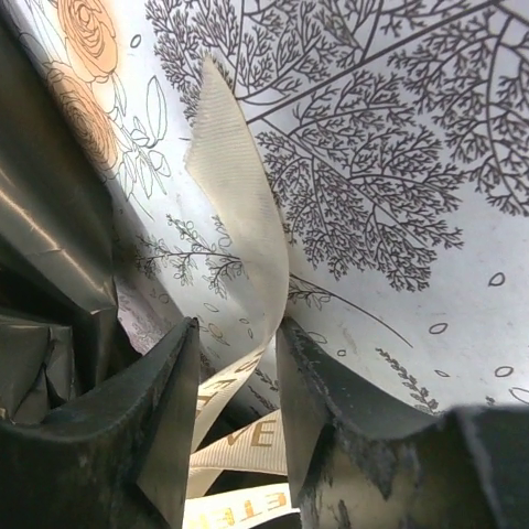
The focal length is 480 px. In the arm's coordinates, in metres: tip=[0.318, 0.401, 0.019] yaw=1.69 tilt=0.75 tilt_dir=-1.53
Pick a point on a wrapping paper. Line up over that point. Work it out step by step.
Wrapping paper: pixel (477, 127)
Where the gripper would land: (261, 307)
Error right in the picture ≈ 0.043 m
Error up in the picture ≈ 0.082 m
Picture right, in the arm's axes = (cos(yaw), sin(yaw)) = (cos(1.69), sin(1.69)) = (-0.119, 0.993)
Picture up, in the arm's axes = (-sin(yaw), cos(yaw)) = (-0.993, -0.119)
Move = error right × picture right + error up × picture up = 0.043 × (-0.119, 0.993) + 0.082 × (-0.993, -0.119) = (-0.087, 0.033) m
Target = tip + move = (0.318, 0.401) + (-0.087, 0.033) = (0.231, 0.434) m
Distance to move = √((-0.087)² + 0.033²) = 0.093 m
Lined up before moving (within 0.02 m)? 0.093 ≥ 0.02, so no
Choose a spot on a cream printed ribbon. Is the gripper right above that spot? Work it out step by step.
Cream printed ribbon: pixel (224, 160)
Where the gripper would land: (261, 307)
Error right in the picture ≈ -0.013 m
Error up in the picture ≈ 0.051 m
Picture right, in the arm's axes = (cos(yaw), sin(yaw)) = (cos(1.69), sin(1.69)) = (-0.119, 0.993)
Picture up, in the arm's axes = (-sin(yaw), cos(yaw)) = (-0.993, -0.119)
Move = error right × picture right + error up × picture up = -0.013 × (-0.119, 0.993) + 0.051 × (-0.993, -0.119) = (-0.049, -0.019) m
Target = tip + move = (0.318, 0.401) + (-0.049, -0.019) = (0.269, 0.382) m
Distance to move = √((-0.049)² + (-0.019)²) = 0.053 m
Lined up (within 0.02 m)? 0.053 ≥ 0.02, so no
